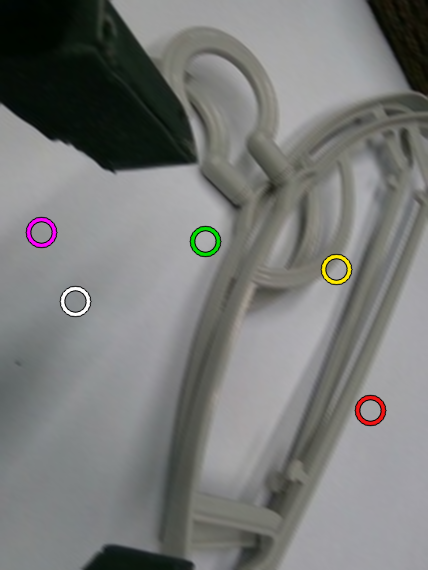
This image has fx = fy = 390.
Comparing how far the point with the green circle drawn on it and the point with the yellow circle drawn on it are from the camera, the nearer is the point with the green circle drawn on it.
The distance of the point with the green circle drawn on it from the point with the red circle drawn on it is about 0.161m.
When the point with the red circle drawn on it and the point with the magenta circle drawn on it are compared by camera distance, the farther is the point with the red circle drawn on it.
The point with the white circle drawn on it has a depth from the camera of 0.151m.
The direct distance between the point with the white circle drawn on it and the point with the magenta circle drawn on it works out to 0.029m.
